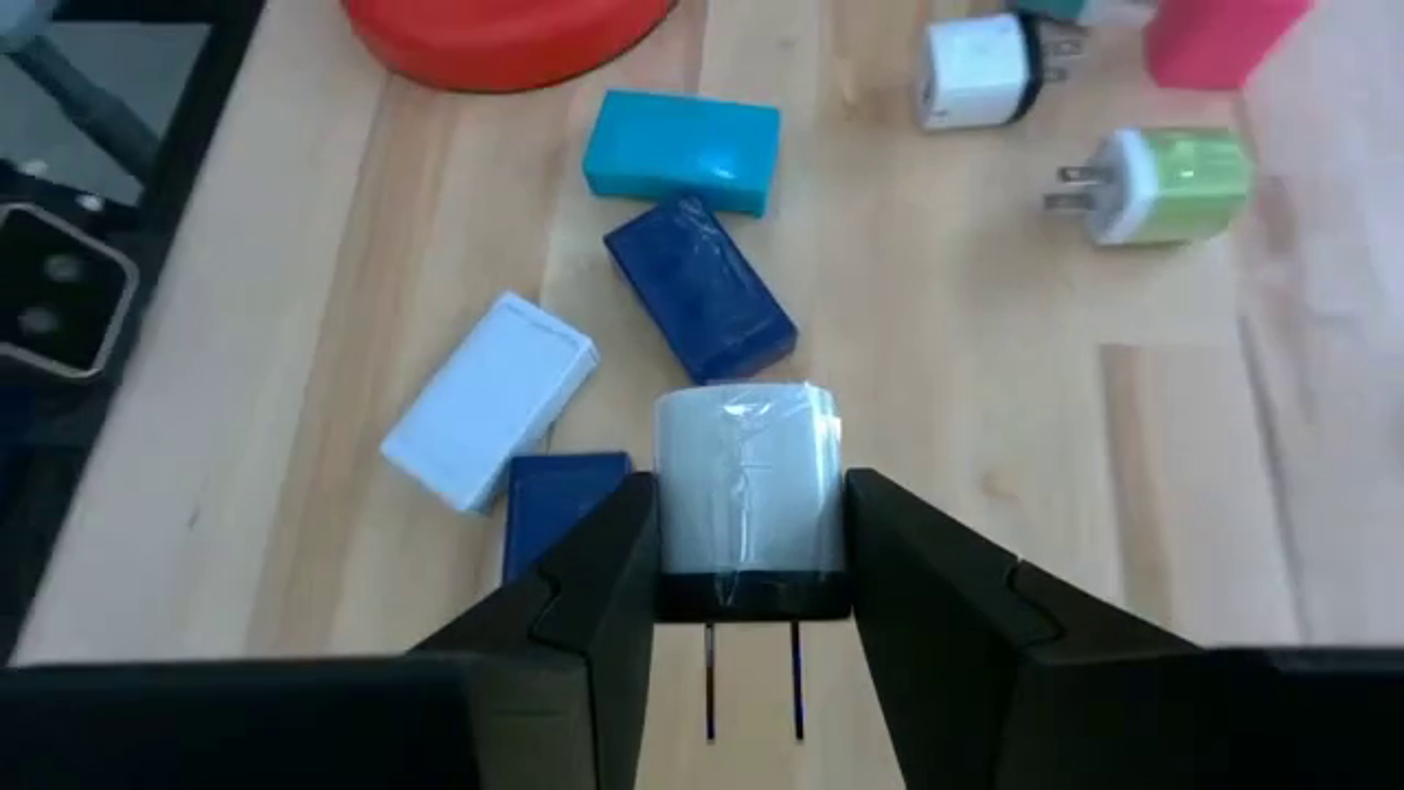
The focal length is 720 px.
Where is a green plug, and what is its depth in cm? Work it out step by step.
Location: (1161, 181)
Endpoints: (1148, 130), (1148, 244)
Apparent size = 244 - 130 = 114 px
Actual size ~ 3.3 cm
Depth = focal length * actual size / apparent size = 720 * 3.3 / 114 = 20.8 cm
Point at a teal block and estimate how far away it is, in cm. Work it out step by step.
Location: (683, 150)
Endpoints: (589, 138), (778, 163)
Apparent size = sqrt((778 - 589)**2 + (163 - 138)**2) = 191 px
Actual size ~ 6.4 cm
Depth = focal length * actual size / apparent size = 720 * 6.4 / 191 = 24.1 cm
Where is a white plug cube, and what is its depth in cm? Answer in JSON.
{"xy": [749, 477], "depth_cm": 10.0}
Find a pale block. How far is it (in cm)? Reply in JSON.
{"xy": [488, 400], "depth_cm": 21.2}
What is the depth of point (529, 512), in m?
0.198
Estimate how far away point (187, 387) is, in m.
0.239
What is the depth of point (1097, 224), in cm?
22.4
